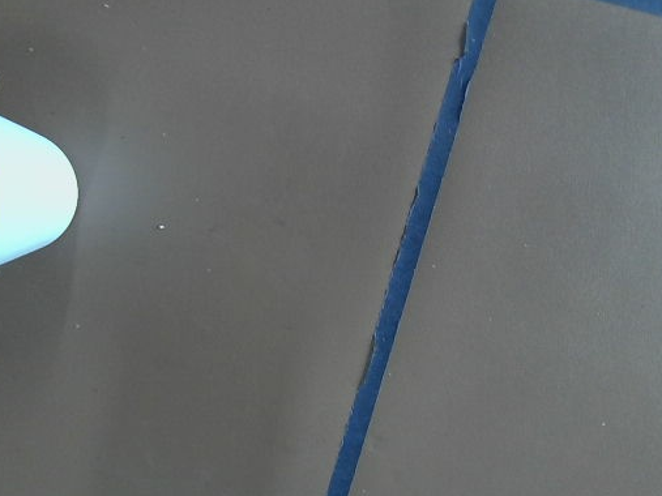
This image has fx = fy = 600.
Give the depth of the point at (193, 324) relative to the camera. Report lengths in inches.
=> 11.6 in.
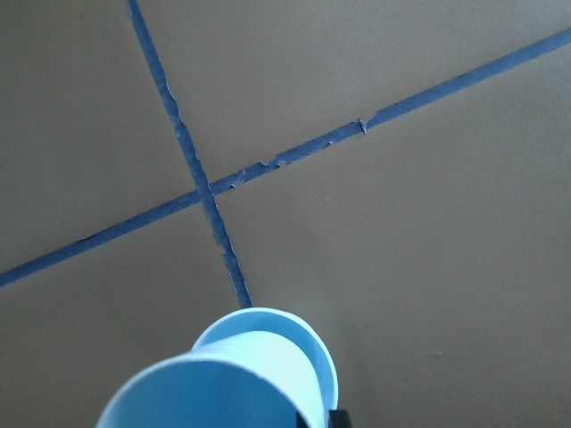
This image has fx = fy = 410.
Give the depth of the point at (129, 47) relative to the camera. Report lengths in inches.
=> 12.9 in.
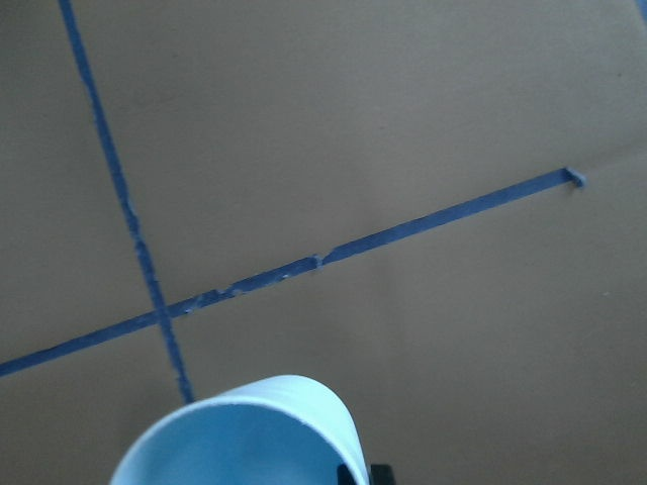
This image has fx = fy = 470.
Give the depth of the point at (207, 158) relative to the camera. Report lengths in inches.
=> 14.3 in.
